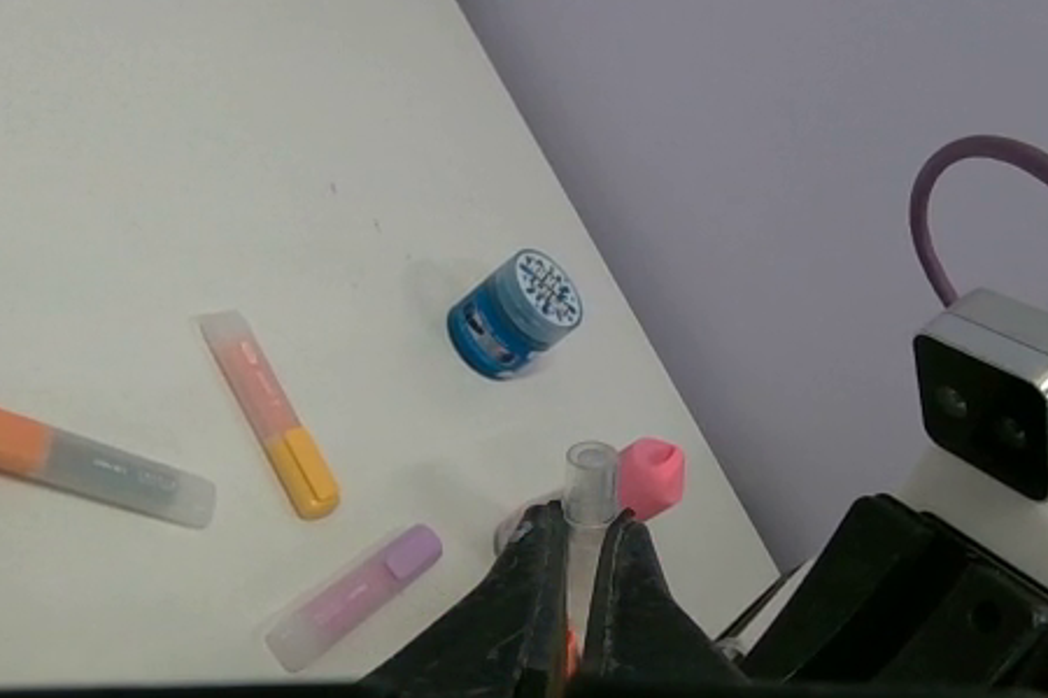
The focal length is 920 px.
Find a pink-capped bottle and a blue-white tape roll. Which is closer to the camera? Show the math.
Pink-capped bottle: at (648, 478), depth ≈ 49.6 cm
Blue-white tape roll: at (520, 315), depth ≈ 59.4 cm
Depths: 49.6 < 59.4
Closer: pink-capped bottle
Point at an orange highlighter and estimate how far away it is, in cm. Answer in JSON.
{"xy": [57, 459], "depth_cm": 37.4}
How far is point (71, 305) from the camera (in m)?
0.423
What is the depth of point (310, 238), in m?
0.568
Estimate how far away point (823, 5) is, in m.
0.757
